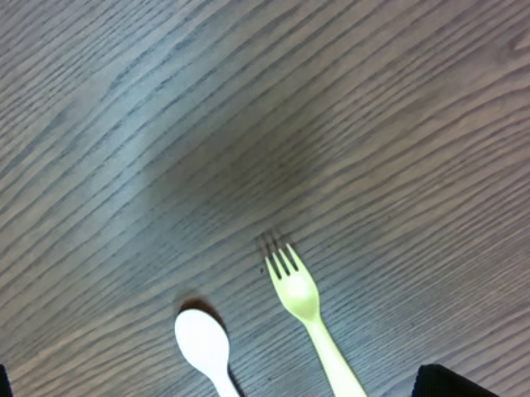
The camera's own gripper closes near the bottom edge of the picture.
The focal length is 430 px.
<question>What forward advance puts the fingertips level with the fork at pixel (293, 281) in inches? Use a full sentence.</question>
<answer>The along-axis distance from the fingertips to the fork works out to 6.7 inches.</answer>
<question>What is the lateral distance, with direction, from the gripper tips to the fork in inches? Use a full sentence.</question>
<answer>To line the gripper up with the fork, it needs to move 2.3 inches right.</answer>
